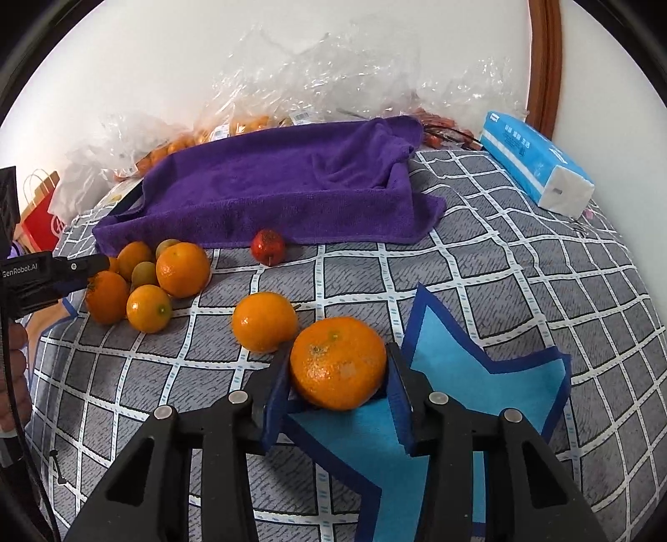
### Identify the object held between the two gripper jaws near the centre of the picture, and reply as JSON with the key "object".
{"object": "orange citrus fruit"}

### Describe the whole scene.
A black gripper reaches over a surface covered in grey cloth with a white grid pattern, where several round fruits are scattered near a blue star-shaped piece. A folded purple cloth lies behind them, with clear plastic bags of produce along the white wall and a blue and white packet to the right. Part of another black robotic device and some fingers show at the left edge.

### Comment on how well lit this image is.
The scene is brightly and fairly evenly lit, with the colours showing clearly.

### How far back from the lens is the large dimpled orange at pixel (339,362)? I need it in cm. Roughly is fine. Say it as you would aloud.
Nine centimetres

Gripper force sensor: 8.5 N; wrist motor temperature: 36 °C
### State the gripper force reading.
The gripper force reading is 8.5 N.

